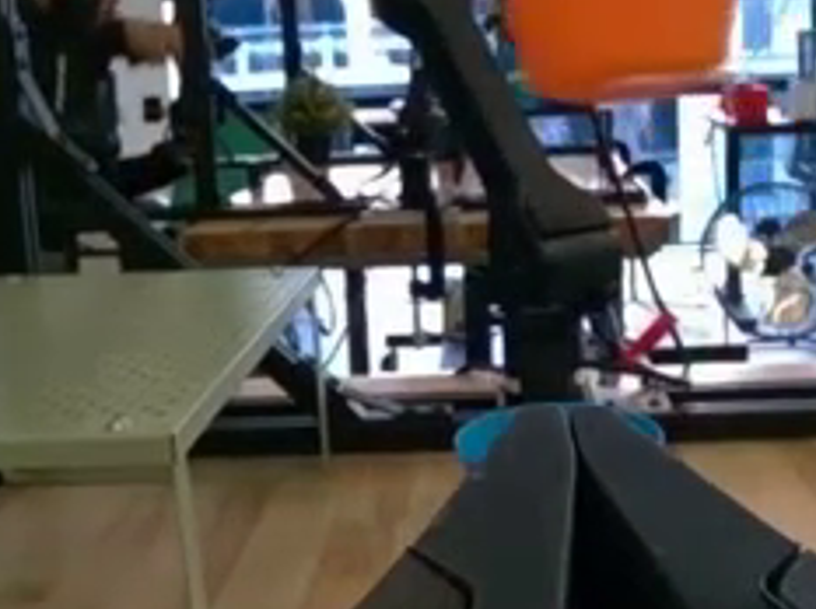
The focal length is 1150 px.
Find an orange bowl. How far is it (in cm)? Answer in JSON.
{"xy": [621, 22], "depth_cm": 58.6}
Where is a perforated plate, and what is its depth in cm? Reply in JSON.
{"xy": [47, 369], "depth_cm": 50.2}
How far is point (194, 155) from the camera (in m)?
1.95
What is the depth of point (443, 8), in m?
0.82
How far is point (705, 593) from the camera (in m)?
0.07
